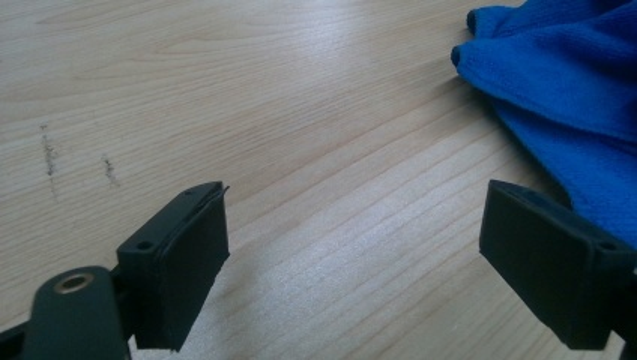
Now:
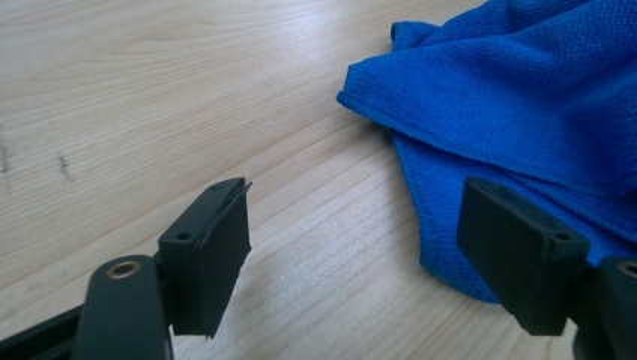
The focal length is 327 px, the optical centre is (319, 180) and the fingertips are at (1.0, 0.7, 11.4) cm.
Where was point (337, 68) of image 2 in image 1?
[389, 74]
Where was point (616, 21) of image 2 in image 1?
out of view
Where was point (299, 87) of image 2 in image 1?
[351, 93]
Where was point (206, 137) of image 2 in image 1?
[256, 143]
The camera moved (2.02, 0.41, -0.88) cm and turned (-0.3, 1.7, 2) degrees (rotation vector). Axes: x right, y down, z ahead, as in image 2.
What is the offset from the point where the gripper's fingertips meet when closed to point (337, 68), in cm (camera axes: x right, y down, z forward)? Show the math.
Same point in image 1: (389, 74)
Lens distortion: small
Without the rotation = (389, 74) rotated by (0.3, -1.7, -2) degrees = (375, 71)
Parallax in x = 375 - 337 = 38 px
Pixels from centre = 375 - 319 = 56 px
Depth = (focal length · move right - pixels from centre · move ahead) / parallax = (327 · 2.02 - 56 · (-0.88)) / 38 = (660.54 - (-49.28)) / 38 = 709.82 / 38 = 18.7 cm
Right of the camera = (x - centre x) · depth / focal length = (337 - 319) · 18.7 / 327 = 1.0 cm
Down from the camera = (y - centre y) · depth / focal length = (68 - 180) · 18.7 / 327 = -6.4 cm
From the fingertips = (right, down, depth) - fingertips = (1.0, -6.4, 18.7) - (1.0, 0.7, 11.4) = (0.0, -7.1, 7.3) cm
If I closed now, would that point be between the fingertips? no
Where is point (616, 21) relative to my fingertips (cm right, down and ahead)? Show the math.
Same point in image 1: out of view, so can't triangulate
Depth ≈ 12.6 cm
Right of the camera = (x - centre x) · depth / focal length = (616 - 319) · 12.6 / 327 = 11.4 cm
Down from the camera = (y - centre y) · depth / focal length = (21 - 180) · 12.6 / 327 = -6.1 cm
From the fingertips = (right, down, depth) - fingertips = (11.4, -6.1, 12.6) - (1.0, 0.7, 11.4) = (10.4, -6.8, 1.2) cm
If I closed now, would that point be between the fingertips? no
